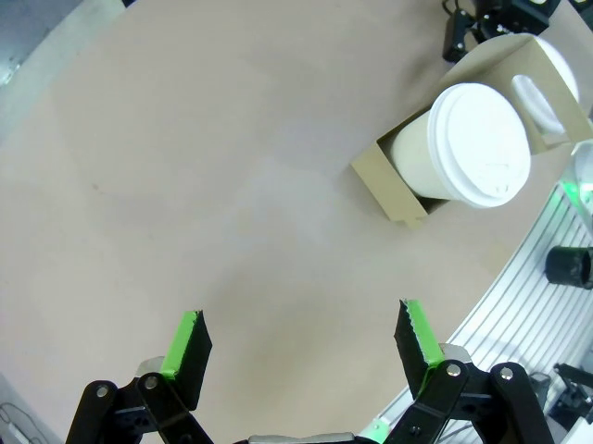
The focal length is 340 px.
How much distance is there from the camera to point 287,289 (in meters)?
0.360

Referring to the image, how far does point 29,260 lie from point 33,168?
0.118 meters

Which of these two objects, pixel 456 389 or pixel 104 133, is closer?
pixel 456 389

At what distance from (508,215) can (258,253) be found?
32.8 cm

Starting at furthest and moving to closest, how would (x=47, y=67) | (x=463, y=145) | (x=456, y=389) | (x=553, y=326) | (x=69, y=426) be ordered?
(x=47, y=67) > (x=553, y=326) > (x=69, y=426) > (x=463, y=145) > (x=456, y=389)

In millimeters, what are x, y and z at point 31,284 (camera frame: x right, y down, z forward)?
(-340, 74, 331)

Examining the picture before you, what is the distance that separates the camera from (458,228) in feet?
1.248

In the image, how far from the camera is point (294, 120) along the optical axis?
0.365 metres

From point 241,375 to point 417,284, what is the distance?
229mm

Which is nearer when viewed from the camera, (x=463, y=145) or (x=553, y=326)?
(x=463, y=145)

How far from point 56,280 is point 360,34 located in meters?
0.491

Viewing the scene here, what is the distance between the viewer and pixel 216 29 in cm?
35.9

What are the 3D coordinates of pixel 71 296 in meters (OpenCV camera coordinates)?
(-0.271, 0.084, 0.337)

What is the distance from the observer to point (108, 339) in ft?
1.115

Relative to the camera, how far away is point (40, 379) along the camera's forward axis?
0.327 metres

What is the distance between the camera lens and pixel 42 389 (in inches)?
12.87

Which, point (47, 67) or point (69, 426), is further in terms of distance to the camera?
point (47, 67)

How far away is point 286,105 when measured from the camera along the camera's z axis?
1.197 ft

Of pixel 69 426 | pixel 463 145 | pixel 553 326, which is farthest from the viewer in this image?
pixel 553 326

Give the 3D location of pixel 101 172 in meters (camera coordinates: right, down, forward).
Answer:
(-0.228, -0.064, 0.344)

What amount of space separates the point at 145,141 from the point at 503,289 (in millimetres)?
622

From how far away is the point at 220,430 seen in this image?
34.9 centimetres

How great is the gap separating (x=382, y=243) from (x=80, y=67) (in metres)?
0.446
